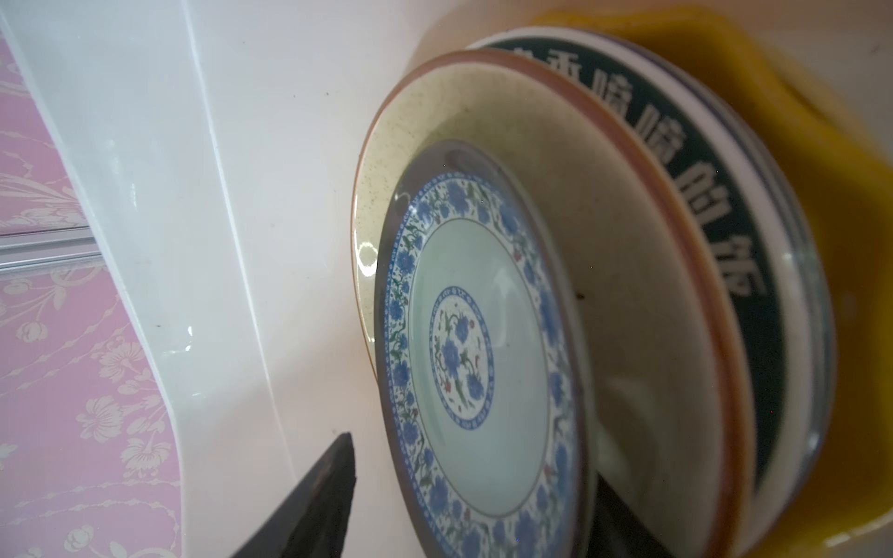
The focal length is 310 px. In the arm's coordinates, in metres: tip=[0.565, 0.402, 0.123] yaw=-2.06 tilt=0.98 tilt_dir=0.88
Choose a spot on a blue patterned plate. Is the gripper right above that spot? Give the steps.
Blue patterned plate: pixel (479, 349)
Spot straight below the gripper: (493, 423)
Error right in the picture ≈ -0.011 m
Error up in the picture ≈ 0.020 m
Picture right, in the arm's axes = (cos(yaw), sin(yaw)) = (cos(-2.06), sin(-2.06)) = (-0.470, -0.883)
Picture up, in the arm's axes = (-sin(yaw), cos(yaw)) = (0.883, -0.470)
Move = error right · picture right + error up · picture up = -0.011 · (-0.470, -0.883) + 0.020 · (0.883, -0.470) = (0.023, 0.000) m
Target = tip + move = (0.565, 0.402) + (0.023, 0.000) = (0.588, 0.402) m
Distance to move = √(0.023² + 0.000²) = 0.023 m
Lined up (within 0.02 m)? 0.023 ≥ 0.02, so no
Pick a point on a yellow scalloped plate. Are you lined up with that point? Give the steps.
Yellow scalloped plate: pixel (820, 144)
Spot straight below the gripper: (493, 423)
Error right in the picture ≈ 0.050 m
Error up in the picture ≈ 0.081 m
Picture right, in the arm's axes = (cos(yaw), sin(yaw)) = (cos(-2.06), sin(-2.06)) = (-0.470, -0.883)
Picture up, in the arm's axes = (-sin(yaw), cos(yaw)) = (0.883, -0.470)
Move = error right · picture right + error up · picture up = 0.050 · (-0.470, -0.883) + 0.081 · (0.883, -0.470) = (0.048, -0.082) m
Target = tip + move = (0.565, 0.402) + (0.048, -0.082) = (0.613, 0.320) m
Distance to move = √(0.048² + (-0.082)²) = 0.095 m
Lined up (within 0.02 m)? 0.095 ≥ 0.02, so no
